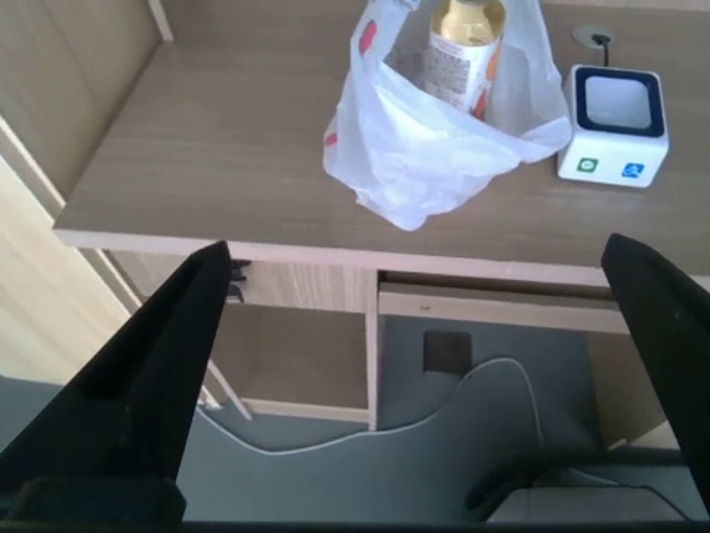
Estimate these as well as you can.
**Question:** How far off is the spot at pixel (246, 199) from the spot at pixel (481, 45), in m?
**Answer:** It's about 0.26 metres.

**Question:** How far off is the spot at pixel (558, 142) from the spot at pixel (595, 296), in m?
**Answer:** It's about 0.19 metres.

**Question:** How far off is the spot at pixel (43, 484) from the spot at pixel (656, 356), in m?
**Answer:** It's about 0.11 metres.

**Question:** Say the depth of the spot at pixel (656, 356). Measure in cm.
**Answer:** It's 10 centimetres away.

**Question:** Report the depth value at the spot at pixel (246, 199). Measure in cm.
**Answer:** Depth: 48 centimetres.

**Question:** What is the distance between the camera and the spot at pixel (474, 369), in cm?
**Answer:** Roughly 107 centimetres from the viewpoint.

